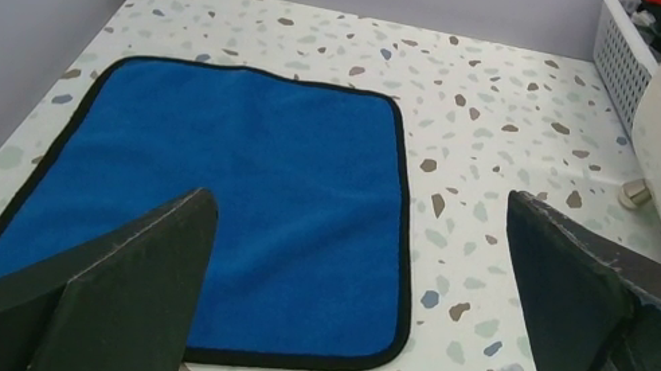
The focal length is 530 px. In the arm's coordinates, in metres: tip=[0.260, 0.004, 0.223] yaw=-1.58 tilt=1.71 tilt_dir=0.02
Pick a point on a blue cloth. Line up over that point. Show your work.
Blue cloth: pixel (301, 159)
Where the gripper would land: below the image
Offset right in the image ≈ -0.024 m
Offset up in the image ≈ 0.221 m
Image right, in the arm's axes = (cos(yaw), sin(yaw)) = (cos(-1.58), sin(-1.58)) = (-0.009, -1.000)
Image up, in the arm's axes = (-sin(yaw), cos(yaw)) = (1.000, -0.009)
Move = offset right × image right + offset up × image up = -0.024 × (-0.009, -1.000) + 0.221 × (1.000, -0.009) = (0.221, 0.022) m
New position = tip + move = (0.260, 0.004) + (0.221, 0.022) = (0.481, 0.026) m
Distance to move = √(0.221² + 0.022²) = 0.222 m
Lined up already (within 0.02 m)? 0.222 ≥ 0.02, so no
